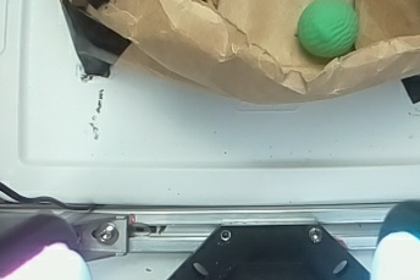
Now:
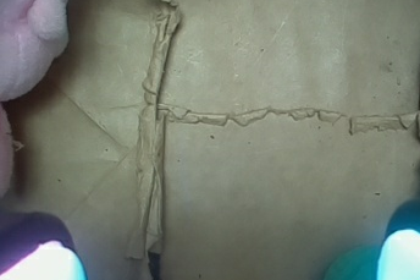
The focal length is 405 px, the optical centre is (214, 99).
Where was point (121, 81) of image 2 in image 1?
out of view
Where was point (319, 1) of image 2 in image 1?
out of view
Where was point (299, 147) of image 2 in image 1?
out of view
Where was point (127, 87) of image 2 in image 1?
out of view
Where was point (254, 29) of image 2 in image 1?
out of view
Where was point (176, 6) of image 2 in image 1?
out of view
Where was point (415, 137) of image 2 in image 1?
out of view
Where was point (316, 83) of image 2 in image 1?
out of view
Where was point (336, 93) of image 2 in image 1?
out of view
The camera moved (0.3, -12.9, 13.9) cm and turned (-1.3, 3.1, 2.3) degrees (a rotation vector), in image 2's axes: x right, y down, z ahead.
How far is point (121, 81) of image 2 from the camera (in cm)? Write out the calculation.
Match in image 1: out of view, so can't triangulate
Depth ≈ 15.6 cm
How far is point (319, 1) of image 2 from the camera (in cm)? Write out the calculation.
Match in image 1: out of view, so can't triangulate
Depth ≈ 16.2 cm
